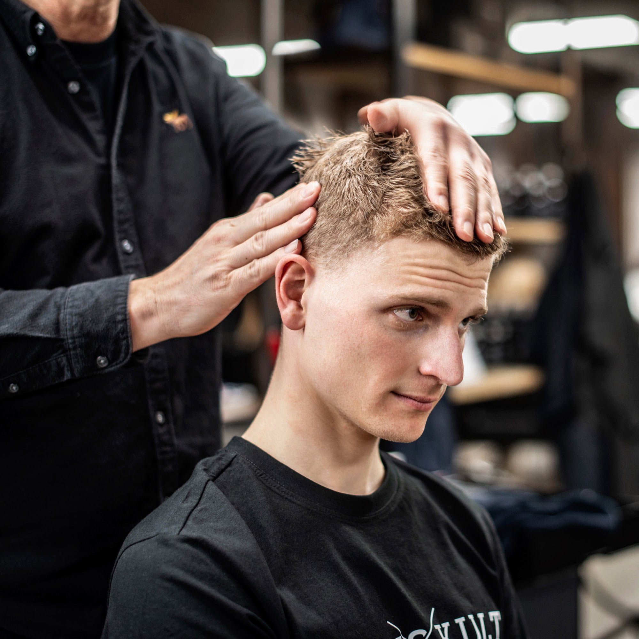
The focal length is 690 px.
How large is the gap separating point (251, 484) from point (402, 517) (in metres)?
0.30

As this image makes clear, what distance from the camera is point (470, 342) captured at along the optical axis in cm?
356

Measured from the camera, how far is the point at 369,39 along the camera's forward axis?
2895mm

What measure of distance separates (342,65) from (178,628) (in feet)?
8.63

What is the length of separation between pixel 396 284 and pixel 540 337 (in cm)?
274

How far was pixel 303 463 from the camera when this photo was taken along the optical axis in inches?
45.8

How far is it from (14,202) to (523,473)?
3412 millimetres

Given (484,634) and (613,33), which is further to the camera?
(613,33)

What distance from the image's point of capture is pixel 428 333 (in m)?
1.09

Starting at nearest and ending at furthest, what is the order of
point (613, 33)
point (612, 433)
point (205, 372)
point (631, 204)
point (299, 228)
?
point (299, 228) → point (205, 372) → point (612, 433) → point (613, 33) → point (631, 204)

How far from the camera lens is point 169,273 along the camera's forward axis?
109 cm

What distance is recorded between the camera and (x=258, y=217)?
1.08 meters

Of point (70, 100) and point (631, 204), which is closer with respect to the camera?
point (70, 100)

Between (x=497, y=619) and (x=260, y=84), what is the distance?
2535 mm

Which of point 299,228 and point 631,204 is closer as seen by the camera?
point 299,228

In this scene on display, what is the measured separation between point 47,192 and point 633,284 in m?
5.45

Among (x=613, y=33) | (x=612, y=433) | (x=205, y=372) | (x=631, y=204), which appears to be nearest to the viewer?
(x=205, y=372)

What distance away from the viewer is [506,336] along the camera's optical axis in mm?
3818

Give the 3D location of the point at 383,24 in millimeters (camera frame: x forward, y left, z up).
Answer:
(2904, -269, 1246)

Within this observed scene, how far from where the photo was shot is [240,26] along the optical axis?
3174mm

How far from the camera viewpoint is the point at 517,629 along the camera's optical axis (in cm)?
131

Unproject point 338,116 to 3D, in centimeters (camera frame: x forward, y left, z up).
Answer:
(338, -10, 100)

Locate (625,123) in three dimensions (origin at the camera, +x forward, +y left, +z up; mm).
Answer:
(5738, -2556, 1639)
